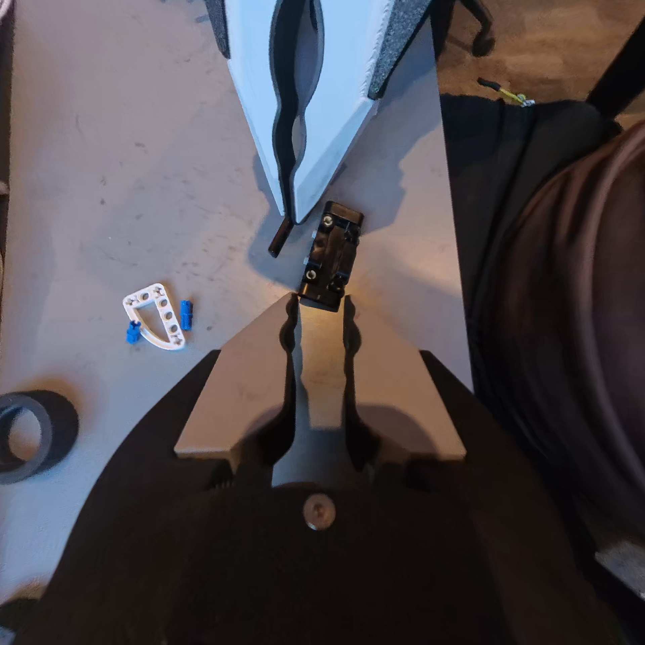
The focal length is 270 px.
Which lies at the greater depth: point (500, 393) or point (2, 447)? Point (500, 393)
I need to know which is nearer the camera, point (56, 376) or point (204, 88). Point (56, 376)
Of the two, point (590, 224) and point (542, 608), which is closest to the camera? Point (542, 608)
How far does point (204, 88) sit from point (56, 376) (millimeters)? 196 mm
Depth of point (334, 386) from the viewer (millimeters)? 148 mm
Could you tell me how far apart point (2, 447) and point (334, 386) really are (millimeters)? 172 mm
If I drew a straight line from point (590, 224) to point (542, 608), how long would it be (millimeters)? 213 mm
